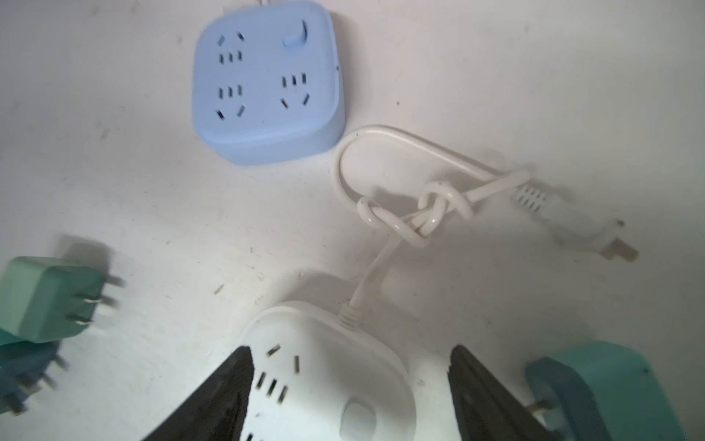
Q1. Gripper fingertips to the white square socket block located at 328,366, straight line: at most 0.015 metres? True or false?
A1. False.

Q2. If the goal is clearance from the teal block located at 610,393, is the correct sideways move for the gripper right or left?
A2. Left.

